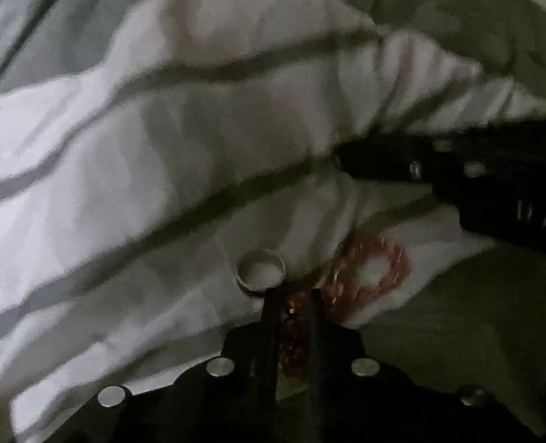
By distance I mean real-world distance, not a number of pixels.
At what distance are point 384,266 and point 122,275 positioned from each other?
0.353 ft

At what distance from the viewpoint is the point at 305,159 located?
0.16 meters

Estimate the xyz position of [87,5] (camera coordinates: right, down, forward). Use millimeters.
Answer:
(-108, -123, 149)

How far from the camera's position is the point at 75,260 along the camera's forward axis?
0.10m

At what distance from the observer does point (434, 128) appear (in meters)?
0.16

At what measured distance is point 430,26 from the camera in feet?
0.80

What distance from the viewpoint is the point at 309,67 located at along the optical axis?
0.476ft

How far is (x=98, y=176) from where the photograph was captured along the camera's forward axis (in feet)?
0.35

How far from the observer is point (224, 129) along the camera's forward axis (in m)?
0.14

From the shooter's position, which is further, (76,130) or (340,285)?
(340,285)

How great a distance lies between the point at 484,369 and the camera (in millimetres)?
103

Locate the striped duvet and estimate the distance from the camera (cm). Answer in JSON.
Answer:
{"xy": [140, 159], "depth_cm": 11.3}

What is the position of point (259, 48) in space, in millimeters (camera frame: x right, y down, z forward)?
(-7, -75, 138)

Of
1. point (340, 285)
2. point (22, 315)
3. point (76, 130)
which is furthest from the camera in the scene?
point (340, 285)

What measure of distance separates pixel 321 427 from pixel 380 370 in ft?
0.07

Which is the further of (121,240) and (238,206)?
(238,206)

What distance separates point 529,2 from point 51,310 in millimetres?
719

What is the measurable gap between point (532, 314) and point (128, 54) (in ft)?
0.68

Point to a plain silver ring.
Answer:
[262,270]
